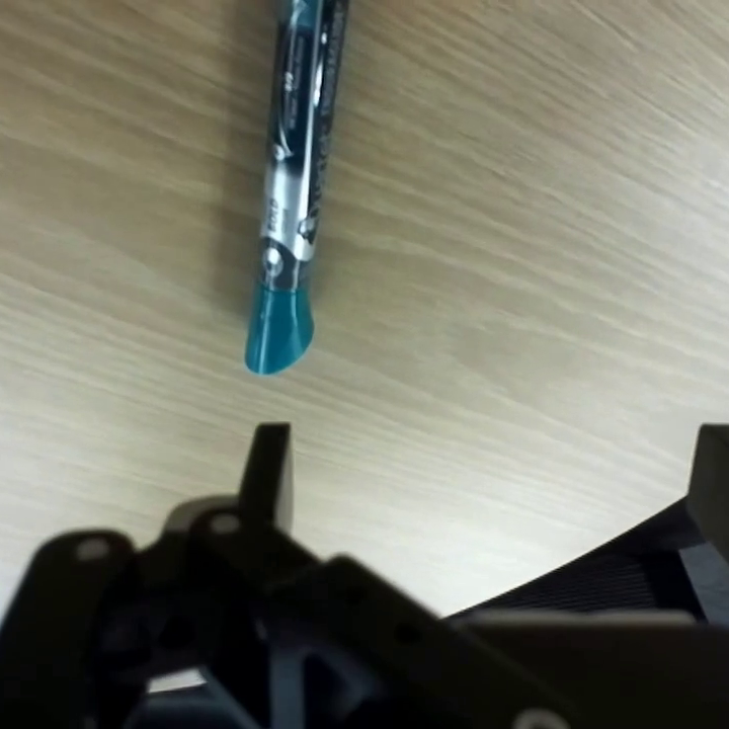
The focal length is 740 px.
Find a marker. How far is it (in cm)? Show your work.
Location: (297, 246)
Edges: (265, 183), (321, 189)
Apparent span = √((321 − 265)² + (189 − 183)²) = 56 px
Actual span ≈ 1.4 cm
Distance from the camera = focal length × actual span / apparent span = 740 × 1.4 / 56 = 18.5 cm
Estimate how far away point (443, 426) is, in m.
0.29
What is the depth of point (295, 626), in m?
0.09
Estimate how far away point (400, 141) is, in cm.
19.7
